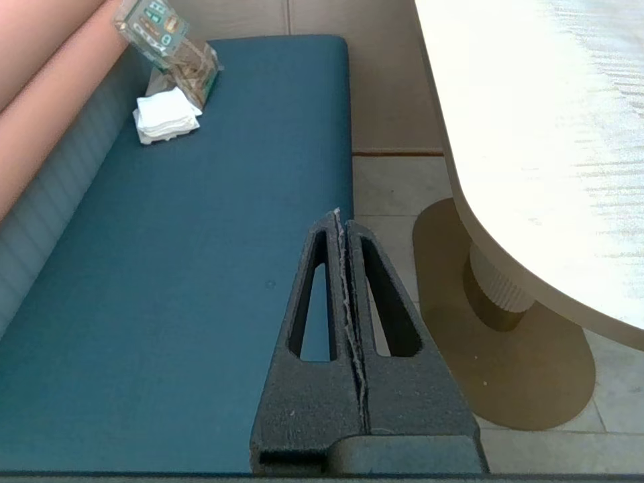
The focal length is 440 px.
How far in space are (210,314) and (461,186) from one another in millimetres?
453

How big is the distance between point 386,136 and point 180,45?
90.7cm

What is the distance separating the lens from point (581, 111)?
1.515ft

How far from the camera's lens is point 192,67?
106.1 cm

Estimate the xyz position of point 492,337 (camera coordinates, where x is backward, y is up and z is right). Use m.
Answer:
(-1.183, -0.255, 0.454)

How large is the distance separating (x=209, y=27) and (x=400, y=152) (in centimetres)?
84.7

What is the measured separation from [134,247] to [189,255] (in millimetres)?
112

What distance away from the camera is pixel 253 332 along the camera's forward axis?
2.167 feet

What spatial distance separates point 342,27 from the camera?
1399 millimetres

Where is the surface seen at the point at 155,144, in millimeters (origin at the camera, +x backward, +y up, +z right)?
(-1000, 227, -389)

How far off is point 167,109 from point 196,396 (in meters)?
0.70

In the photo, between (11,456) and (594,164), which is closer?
(594,164)

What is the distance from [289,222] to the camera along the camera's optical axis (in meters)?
0.81

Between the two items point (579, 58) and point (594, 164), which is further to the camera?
point (579, 58)

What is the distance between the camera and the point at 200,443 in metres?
0.55

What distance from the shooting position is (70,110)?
2.535 feet

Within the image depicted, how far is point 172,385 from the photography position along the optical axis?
1.997ft

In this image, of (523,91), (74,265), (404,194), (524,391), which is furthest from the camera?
(404,194)

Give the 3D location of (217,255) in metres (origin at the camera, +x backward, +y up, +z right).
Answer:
(-0.767, -0.024, -0.187)

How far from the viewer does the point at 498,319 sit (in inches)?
45.71

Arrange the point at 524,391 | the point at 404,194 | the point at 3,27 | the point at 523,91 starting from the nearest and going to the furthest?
1. the point at 523,91
2. the point at 3,27
3. the point at 524,391
4. the point at 404,194

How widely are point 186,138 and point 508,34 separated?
0.71 meters

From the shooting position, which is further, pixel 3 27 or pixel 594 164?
pixel 3 27
